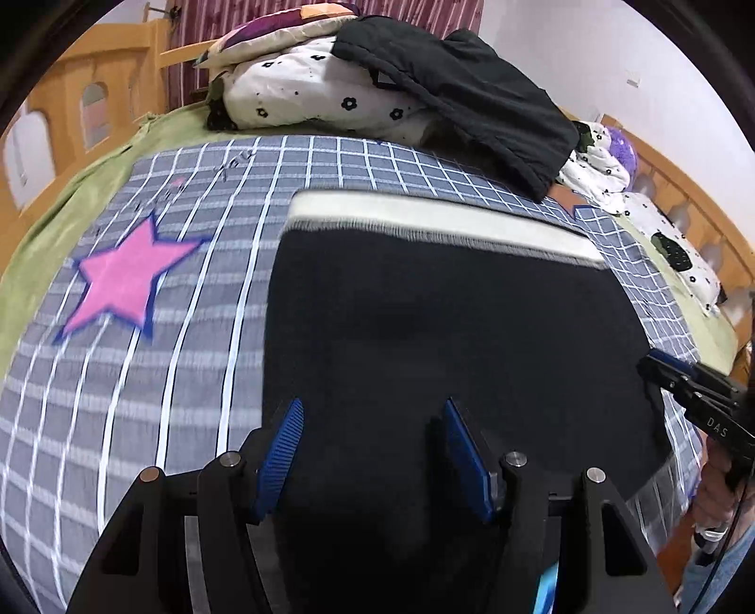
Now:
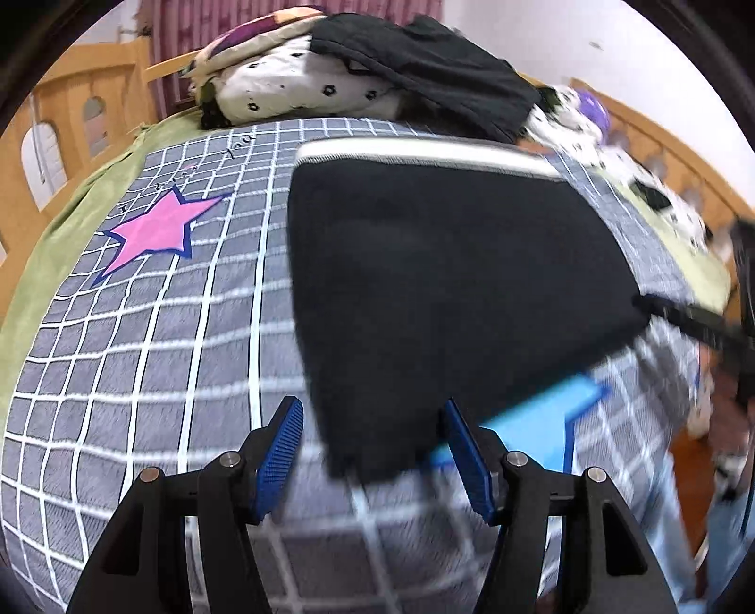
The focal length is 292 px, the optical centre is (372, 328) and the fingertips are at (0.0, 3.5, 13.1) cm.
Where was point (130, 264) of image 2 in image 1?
[89, 327]
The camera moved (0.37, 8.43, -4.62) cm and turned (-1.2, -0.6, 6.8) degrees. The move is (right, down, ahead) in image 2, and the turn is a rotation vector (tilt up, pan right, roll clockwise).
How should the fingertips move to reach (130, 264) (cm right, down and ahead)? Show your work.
Same point in image 1: (89, 327)
Lens distortion: too large to triangulate
Depth ~ 20.1 cm
Right of the camera ~ -23.1 cm
Down from the camera ~ -6.1 cm
Offset = (right, down, depth) - fingertips = (-23.1, -6.1, 20.1) - (0.0, 3.5, 13.1) = (-23.1, -9.6, 7.0) cm
Is that point where the fingertips would close? no
